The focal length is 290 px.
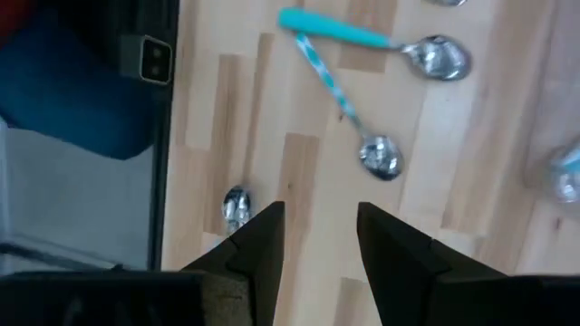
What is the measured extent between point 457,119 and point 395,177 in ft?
0.265

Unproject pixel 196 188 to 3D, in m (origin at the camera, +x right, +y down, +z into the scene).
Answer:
(-0.119, 0.029, 0.357)

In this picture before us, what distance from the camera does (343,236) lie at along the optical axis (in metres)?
0.328

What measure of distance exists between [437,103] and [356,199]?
125 mm

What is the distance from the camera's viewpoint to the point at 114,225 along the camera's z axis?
1.229 metres

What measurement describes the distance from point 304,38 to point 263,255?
0.273 m

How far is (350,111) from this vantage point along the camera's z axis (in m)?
0.303

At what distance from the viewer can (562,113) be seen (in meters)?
0.265

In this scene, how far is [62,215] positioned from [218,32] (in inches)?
55.92

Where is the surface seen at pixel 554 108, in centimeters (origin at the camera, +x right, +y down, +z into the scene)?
(23.7, -5.2, 26.5)

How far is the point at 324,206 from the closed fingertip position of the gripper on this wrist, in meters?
0.221

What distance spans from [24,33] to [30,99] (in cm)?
10.6

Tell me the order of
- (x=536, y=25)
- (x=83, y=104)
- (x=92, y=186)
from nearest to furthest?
1. (x=536, y=25)
2. (x=83, y=104)
3. (x=92, y=186)

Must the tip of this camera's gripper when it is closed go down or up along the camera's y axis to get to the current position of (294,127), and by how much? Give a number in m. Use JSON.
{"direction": "up", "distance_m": 0.059}

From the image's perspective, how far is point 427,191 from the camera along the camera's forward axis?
0.301 meters

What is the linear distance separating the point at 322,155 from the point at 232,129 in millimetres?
106

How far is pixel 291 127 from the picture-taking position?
320 millimetres

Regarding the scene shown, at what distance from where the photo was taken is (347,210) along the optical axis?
1.057 ft

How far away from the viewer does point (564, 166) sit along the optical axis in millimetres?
262

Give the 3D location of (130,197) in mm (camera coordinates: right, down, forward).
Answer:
(-664, 134, 1182)

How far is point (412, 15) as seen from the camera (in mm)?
278

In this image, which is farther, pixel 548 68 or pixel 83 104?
pixel 83 104

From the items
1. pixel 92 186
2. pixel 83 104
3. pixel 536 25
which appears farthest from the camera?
pixel 92 186

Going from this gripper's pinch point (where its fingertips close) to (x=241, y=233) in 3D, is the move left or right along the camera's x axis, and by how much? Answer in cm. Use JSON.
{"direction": "left", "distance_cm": 2.5}

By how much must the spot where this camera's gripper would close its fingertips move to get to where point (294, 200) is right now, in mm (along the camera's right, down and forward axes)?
(-10, 22, 224)

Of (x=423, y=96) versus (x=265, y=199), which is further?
(x=265, y=199)

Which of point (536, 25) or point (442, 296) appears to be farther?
point (536, 25)
